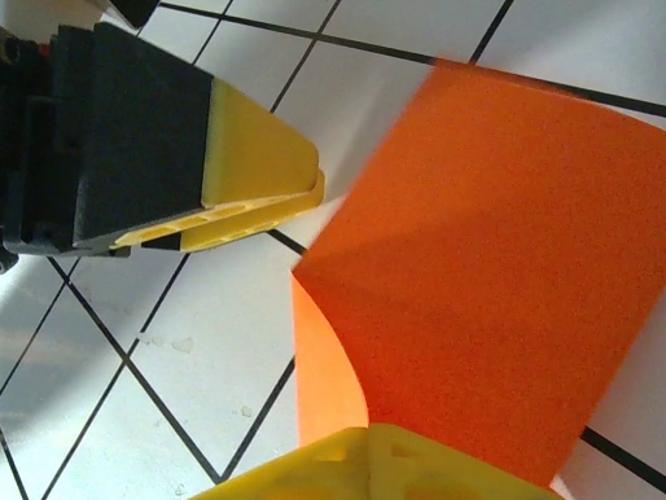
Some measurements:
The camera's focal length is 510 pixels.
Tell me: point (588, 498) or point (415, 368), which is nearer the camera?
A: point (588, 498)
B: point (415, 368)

A

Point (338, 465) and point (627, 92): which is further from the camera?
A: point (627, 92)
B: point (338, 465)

A

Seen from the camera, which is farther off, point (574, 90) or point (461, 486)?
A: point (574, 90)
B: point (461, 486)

A

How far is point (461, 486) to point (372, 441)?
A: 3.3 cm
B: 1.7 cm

B

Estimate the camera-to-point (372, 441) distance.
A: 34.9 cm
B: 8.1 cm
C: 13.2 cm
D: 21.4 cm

B

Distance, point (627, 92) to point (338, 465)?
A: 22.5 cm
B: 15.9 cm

B

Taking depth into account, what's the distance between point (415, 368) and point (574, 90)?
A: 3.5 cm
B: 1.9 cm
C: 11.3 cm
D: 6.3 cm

C

